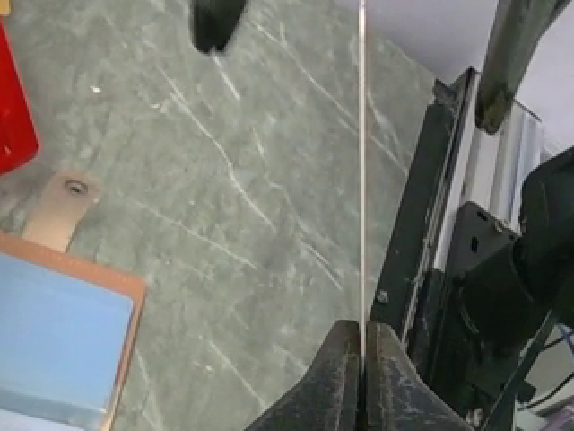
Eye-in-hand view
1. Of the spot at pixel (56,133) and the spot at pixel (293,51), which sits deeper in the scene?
The spot at pixel (293,51)
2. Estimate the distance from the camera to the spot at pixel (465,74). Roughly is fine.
Around 684 millimeters
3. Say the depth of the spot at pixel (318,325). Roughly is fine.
Around 419 millimeters
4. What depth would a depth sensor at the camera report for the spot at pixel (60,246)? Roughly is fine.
Around 360 millimeters
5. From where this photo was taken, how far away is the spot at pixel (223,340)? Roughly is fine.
Around 382 millimeters
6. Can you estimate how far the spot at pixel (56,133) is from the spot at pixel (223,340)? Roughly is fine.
Around 145 millimeters
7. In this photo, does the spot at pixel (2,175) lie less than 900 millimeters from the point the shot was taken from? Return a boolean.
True
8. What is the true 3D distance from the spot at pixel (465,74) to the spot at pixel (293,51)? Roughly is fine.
Around 215 millimeters
